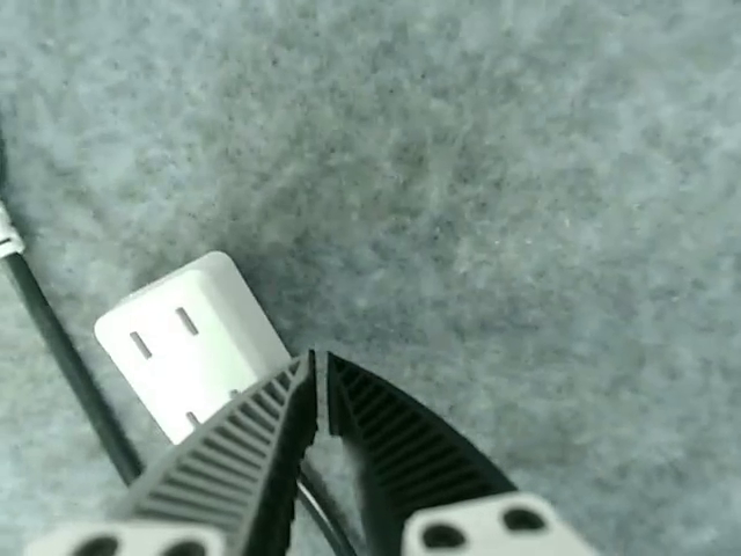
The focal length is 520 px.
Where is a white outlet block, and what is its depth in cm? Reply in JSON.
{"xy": [185, 342], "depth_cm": 11.6}
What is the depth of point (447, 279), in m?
0.131
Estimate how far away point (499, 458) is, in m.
0.138
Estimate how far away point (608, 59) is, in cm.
12.1
